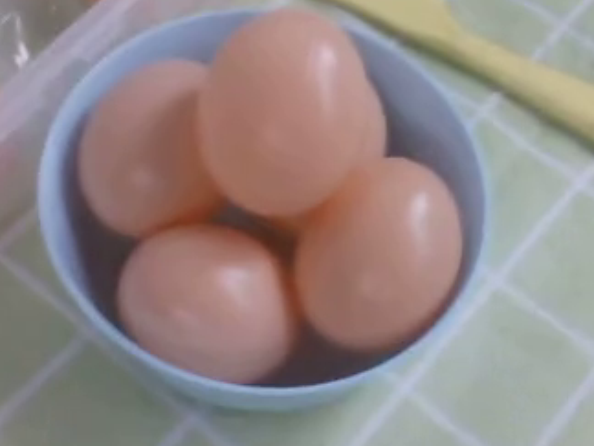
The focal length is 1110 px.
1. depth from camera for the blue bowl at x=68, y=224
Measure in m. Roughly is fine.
0.31 m
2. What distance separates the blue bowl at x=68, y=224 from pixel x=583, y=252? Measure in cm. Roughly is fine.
16 cm
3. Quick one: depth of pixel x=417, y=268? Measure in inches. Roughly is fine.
11 in
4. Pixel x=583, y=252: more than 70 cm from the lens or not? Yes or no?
no
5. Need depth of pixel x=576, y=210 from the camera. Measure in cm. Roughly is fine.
36 cm
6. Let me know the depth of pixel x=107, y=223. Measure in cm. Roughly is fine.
31 cm
